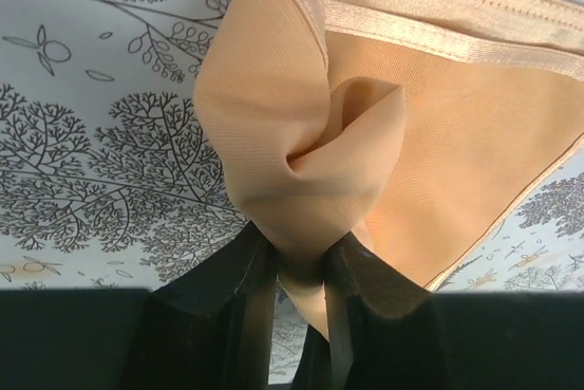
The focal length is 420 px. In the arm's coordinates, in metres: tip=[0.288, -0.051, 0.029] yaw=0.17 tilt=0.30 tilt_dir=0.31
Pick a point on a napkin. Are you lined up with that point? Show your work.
Napkin: at (322, 154)
Going straight down, the gripper lands at: (299, 217)
Error right in the picture: about 0.003 m
Error up in the picture: about 0.044 m
Picture right, in the arm's axes = (cos(yaw), sin(yaw)) = (cos(0.17), sin(0.17)) = (0.986, 0.169)
Picture up, in the arm's axes = (-sin(yaw), cos(yaw)) = (-0.169, 0.986)
Move = error right * picture right + error up * picture up = 0.003 * (0.986, 0.169) + 0.044 * (-0.169, 0.986) = (-0.004, 0.044) m
New position = tip + move = (0.288, -0.051) + (-0.004, 0.044) = (0.284, -0.007) m
Length of the move = sqrt((-0.004)^2 + 0.044^2) = 0.044 m
Lined up (within 0.02 m)? 0.044 >= 0.02, so no
